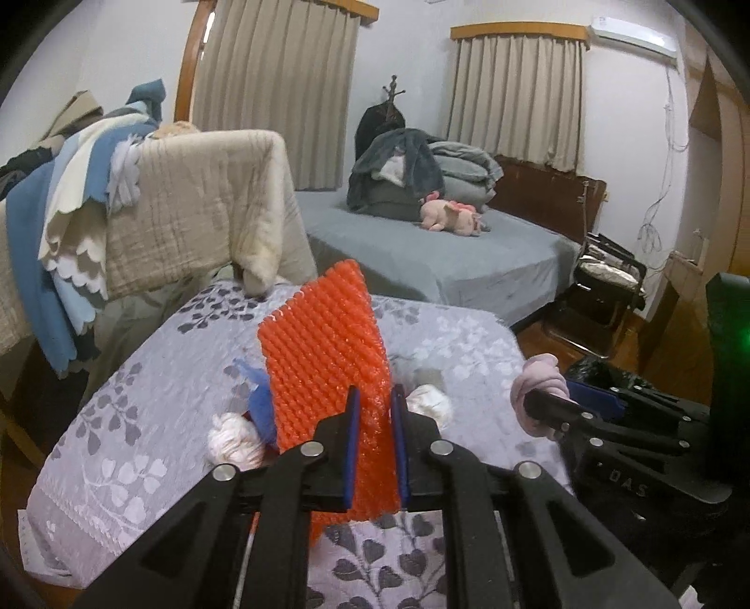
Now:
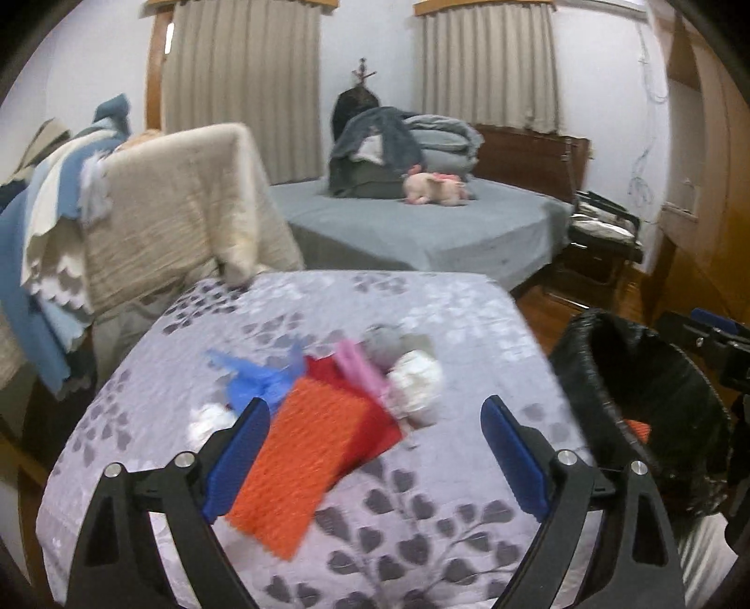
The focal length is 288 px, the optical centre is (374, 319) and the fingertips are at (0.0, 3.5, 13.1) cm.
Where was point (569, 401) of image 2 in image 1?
[559, 443]
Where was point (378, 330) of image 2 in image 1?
[394, 360]
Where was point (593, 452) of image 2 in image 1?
[574, 490]
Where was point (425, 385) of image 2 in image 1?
[436, 418]
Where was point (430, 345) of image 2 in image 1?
[441, 380]
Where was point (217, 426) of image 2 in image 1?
[240, 436]
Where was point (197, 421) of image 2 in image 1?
[219, 429]
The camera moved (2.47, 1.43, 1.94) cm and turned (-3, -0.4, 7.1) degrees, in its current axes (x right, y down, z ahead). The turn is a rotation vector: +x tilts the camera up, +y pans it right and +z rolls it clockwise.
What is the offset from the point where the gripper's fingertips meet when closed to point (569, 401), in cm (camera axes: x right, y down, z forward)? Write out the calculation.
Match in image 1: (559, 443)
Lens distortion: too large to triangulate
Depth by eye ~ 24.0 cm
Right of the camera ~ 20.3 cm
Down from the camera ~ 8.6 cm
From the fingertips = (right, down, depth) - fingertips = (20.3, 8.6, 24.0) - (0.0, 3.5, 13.1) = (20.3, 5.1, 10.9) cm
Between the fingers? no
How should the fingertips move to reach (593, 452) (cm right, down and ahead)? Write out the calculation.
Match in image 1: (574, 490)
Lens distortion: too large to triangulate
Depth by eye ~ 19.0 cm
Right of the camera ~ 20.6 cm
Down from the camera ~ 12.6 cm
From the fingertips = (right, down, depth) - fingertips = (20.6, 12.6, 19.0) - (0.0, 3.5, 13.1) = (20.6, 9.1, 5.9) cm
Between the fingers? no
